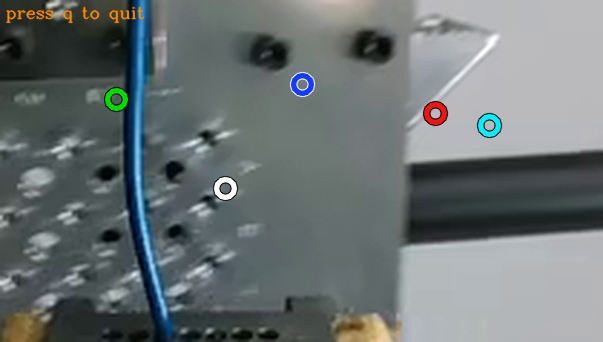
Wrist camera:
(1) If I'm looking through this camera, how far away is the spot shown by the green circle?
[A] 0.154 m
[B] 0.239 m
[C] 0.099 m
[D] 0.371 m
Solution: B
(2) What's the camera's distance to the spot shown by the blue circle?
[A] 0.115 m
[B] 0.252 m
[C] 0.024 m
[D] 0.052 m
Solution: B
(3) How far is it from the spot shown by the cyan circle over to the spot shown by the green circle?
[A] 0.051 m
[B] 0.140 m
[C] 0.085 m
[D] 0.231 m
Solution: B
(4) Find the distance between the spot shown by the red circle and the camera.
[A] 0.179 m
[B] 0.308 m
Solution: B
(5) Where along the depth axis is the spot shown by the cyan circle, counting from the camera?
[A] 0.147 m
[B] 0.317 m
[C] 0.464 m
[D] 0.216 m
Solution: B
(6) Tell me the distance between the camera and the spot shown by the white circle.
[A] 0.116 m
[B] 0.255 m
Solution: B
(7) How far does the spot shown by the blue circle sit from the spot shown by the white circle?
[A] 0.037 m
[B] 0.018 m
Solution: A
